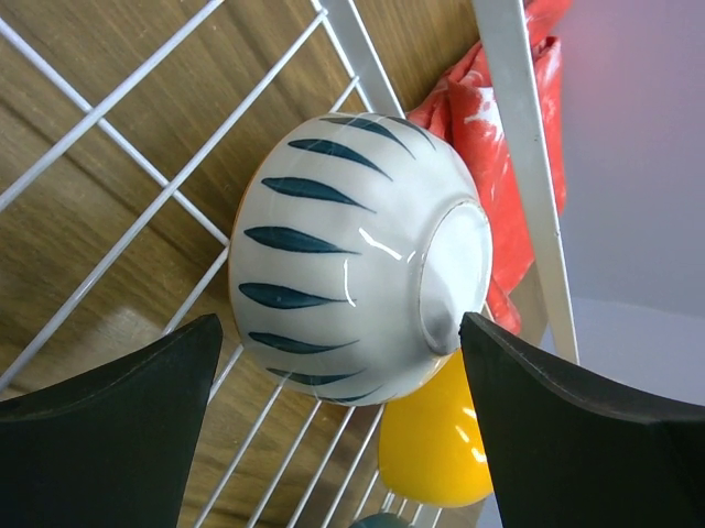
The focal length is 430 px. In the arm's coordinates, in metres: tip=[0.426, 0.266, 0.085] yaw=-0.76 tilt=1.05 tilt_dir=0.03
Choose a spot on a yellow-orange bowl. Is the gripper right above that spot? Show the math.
Yellow-orange bowl: pixel (434, 446)
Where the gripper would land: (337, 323)
Gap right in the image ≈ 0.066 m
Gap up in the image ≈ -0.082 m
Image right, in the arm's axes = (cos(yaw), sin(yaw)) = (cos(-0.76), sin(-0.76)) = (0.725, -0.689)
Image up, in the arm's axes = (-sin(yaw), cos(yaw)) = (0.689, 0.725)
Move = gap right · image right + gap up · image up = 0.066 · (0.725, -0.689) + (-0.082) · (0.689, 0.725) = (-0.009, -0.105) m
Target = tip + move = (0.426, 0.266) + (-0.009, -0.105) = (0.417, 0.161) m
Length of the move = √((-0.009)² + (-0.105)²) = 0.105 m
Lined up (within 0.02 m)? 0.105 ≥ 0.02, so no
